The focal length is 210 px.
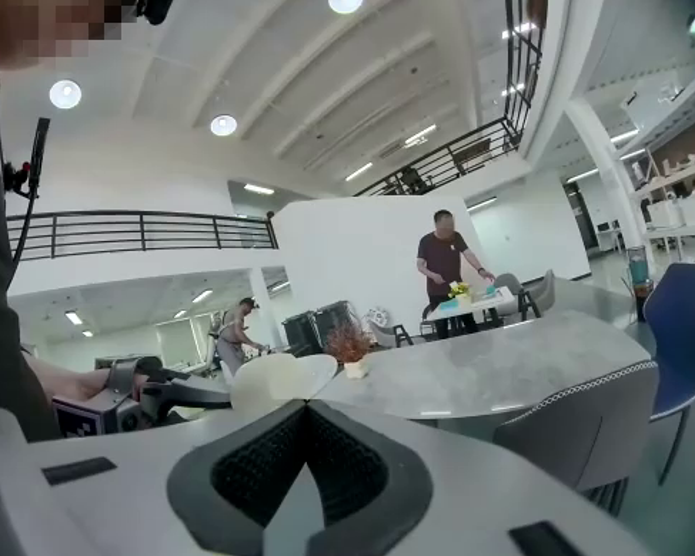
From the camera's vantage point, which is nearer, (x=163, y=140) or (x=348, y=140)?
(x=163, y=140)

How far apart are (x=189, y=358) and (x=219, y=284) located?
377.1 centimetres

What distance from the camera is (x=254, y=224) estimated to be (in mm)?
5193

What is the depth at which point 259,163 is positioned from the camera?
5.784 metres

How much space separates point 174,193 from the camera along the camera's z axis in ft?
11.603

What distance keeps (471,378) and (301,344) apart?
12.463ft

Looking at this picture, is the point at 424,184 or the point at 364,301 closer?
the point at 364,301

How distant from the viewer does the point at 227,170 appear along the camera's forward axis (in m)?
4.820

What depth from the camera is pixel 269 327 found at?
4387mm

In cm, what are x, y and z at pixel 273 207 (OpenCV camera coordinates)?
(-239.7, -239.4, 674.1)

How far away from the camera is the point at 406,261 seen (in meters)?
3.764

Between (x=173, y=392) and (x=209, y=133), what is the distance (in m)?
6.954

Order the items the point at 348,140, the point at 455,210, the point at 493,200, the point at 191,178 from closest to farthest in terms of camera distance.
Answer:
1. the point at 455,210
2. the point at 191,178
3. the point at 493,200
4. the point at 348,140

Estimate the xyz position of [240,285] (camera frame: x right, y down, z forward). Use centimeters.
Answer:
(-303.9, 19.6, 565.2)

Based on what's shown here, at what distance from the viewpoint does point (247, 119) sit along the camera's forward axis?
15.342ft

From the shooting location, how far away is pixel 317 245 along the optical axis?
15.237ft

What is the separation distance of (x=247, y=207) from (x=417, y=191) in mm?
4722

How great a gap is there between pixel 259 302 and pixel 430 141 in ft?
25.248

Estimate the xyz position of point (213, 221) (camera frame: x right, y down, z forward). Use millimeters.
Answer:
(-2852, -1286, 4052)

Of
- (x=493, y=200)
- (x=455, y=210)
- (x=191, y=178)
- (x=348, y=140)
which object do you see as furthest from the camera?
(x=348, y=140)

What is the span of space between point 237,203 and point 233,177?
0.843 meters

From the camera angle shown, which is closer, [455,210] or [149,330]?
[455,210]

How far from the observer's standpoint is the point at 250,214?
19.264 feet
